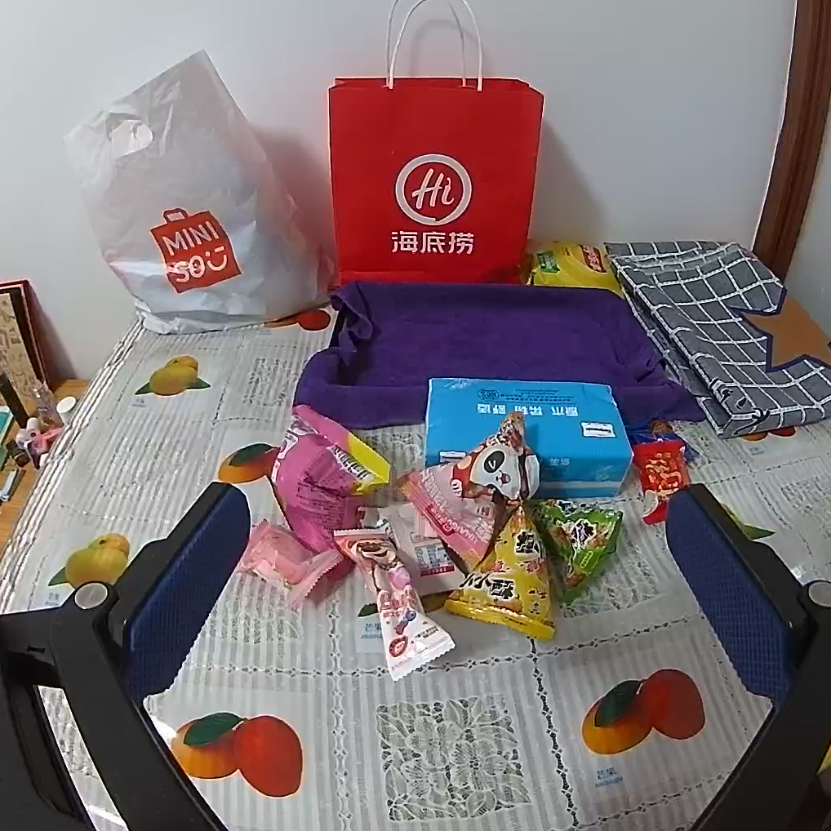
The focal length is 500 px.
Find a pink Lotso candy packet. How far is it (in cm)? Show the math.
Location: (456, 497)
Opposite edges: (431, 525), (538, 461)
Apparent span = √((538 - 431)² + (525 - 461)²) = 125 px
Physical span ≈ 8.2 cm
Depth = focal length · physical span / apparent span = 500 · 8.2 / 125 = 32.8 cm
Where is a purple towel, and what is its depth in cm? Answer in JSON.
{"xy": [402, 335], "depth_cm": 56.0}
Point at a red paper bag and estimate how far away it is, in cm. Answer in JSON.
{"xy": [433, 162], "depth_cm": 52.0}
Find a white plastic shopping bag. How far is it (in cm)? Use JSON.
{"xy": [188, 206], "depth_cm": 45.4}
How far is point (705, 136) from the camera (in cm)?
64.2
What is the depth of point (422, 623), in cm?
23.7
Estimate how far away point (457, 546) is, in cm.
30.9
